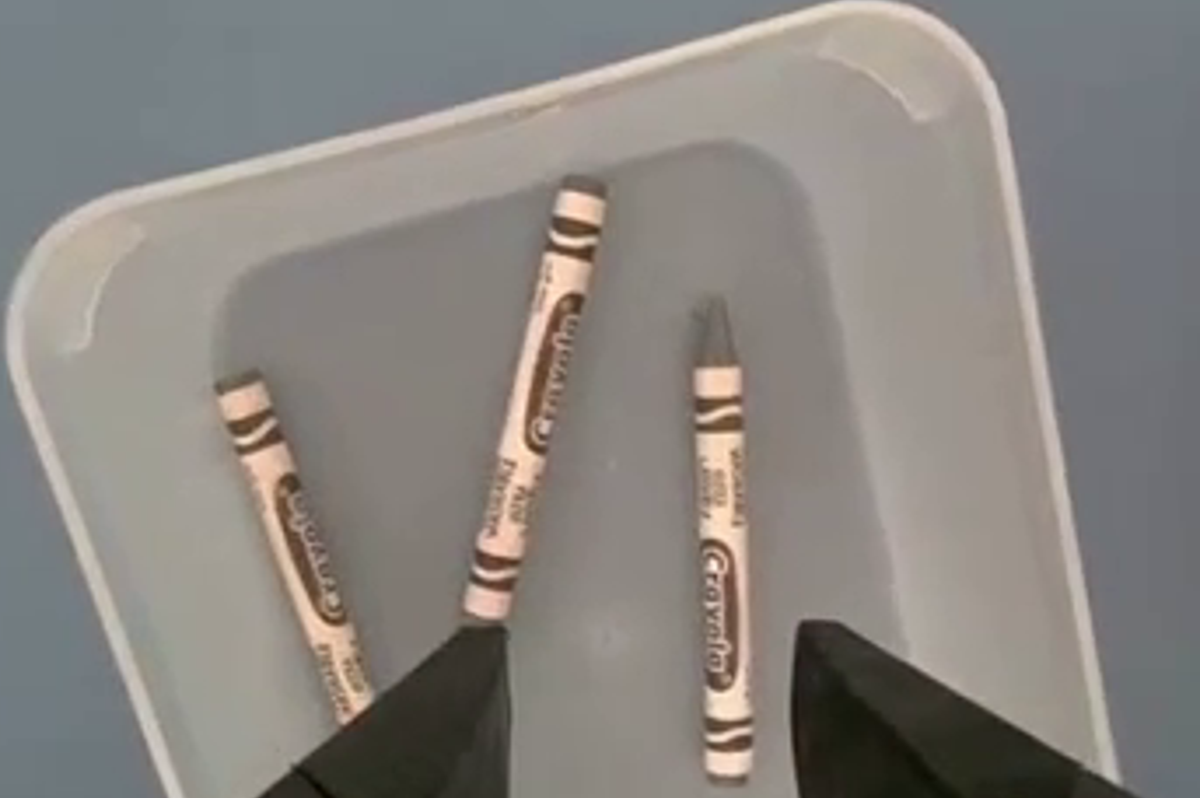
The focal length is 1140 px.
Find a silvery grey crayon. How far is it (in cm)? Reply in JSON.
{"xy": [718, 379], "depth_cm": 20.2}
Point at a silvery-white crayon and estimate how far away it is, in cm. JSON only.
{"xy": [246, 400], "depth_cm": 19.8}
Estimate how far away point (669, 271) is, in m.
0.21
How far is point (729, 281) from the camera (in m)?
0.21
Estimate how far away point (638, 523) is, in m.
0.21
